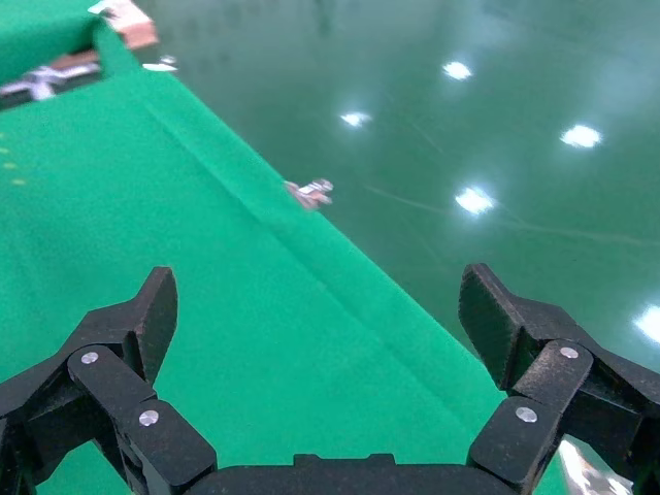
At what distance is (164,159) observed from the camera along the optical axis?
68.3cm

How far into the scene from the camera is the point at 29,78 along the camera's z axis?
39.05 inches

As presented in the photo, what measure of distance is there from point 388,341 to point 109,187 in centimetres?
45.6

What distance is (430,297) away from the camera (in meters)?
0.582

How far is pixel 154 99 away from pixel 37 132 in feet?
0.669

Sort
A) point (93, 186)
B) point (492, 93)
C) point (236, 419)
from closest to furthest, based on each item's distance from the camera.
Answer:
point (236, 419), point (93, 186), point (492, 93)

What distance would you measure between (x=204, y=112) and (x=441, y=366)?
563 millimetres

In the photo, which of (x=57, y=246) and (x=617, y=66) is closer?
(x=57, y=246)

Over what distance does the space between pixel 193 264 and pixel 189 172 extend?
0.575ft

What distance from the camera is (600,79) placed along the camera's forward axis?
908mm

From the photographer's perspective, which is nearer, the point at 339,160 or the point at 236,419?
the point at 236,419

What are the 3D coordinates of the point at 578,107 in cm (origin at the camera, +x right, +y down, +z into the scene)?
(44.6, -25.3, 85.4)

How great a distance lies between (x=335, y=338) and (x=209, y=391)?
5.86 inches

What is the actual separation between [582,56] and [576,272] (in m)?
0.577

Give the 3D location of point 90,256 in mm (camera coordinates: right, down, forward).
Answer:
(-312, 11, 558)

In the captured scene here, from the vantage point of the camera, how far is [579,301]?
23.27 inches

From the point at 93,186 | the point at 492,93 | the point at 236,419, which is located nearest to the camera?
the point at 236,419

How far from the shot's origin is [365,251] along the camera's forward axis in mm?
629

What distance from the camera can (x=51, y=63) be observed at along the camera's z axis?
1.001 m

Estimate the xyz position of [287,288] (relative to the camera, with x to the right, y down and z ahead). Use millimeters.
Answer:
(-53, 50, 548)

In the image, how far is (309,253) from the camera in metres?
0.586

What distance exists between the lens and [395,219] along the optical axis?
67.8 cm

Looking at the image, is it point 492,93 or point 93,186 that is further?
point 492,93
